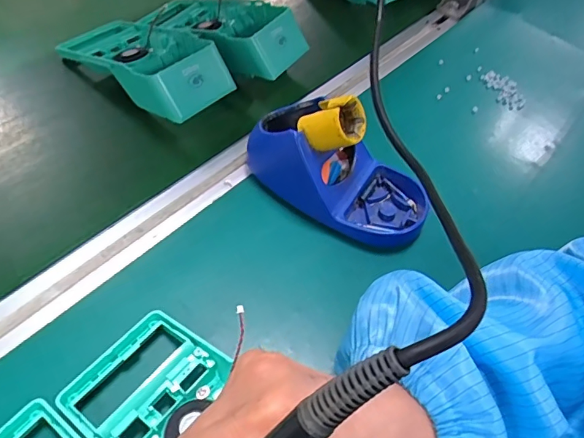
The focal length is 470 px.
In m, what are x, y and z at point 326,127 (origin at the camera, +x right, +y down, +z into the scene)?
(0.025, -0.066, 0.339)

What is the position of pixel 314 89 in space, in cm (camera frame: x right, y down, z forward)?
(2.4, -13.7, 50.0)

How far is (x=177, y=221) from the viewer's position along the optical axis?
381 millimetres

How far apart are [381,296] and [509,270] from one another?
90mm

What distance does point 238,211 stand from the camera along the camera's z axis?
39.1cm

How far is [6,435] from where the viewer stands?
0.28 metres

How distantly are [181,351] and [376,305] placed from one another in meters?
0.13

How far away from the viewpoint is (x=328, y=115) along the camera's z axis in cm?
33.5

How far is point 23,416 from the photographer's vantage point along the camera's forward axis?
27.9 centimetres

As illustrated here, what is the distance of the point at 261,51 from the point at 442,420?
0.37 metres

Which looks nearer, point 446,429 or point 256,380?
point 256,380

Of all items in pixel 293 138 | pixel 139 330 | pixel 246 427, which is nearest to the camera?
pixel 246 427

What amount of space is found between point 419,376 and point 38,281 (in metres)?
0.27

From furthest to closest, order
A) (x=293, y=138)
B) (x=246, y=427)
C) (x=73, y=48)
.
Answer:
(x=73, y=48), (x=293, y=138), (x=246, y=427)

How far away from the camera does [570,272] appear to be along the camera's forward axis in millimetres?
272

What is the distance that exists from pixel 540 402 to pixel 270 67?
0.38 meters

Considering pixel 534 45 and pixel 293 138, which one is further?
pixel 534 45

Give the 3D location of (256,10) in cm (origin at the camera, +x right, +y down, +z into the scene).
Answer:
(-3.9, -22.8, 51.8)

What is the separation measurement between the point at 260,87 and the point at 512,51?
336 mm

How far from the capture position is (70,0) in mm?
1006

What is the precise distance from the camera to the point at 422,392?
0.690 feet

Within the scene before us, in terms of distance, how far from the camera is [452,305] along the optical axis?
0.23 meters
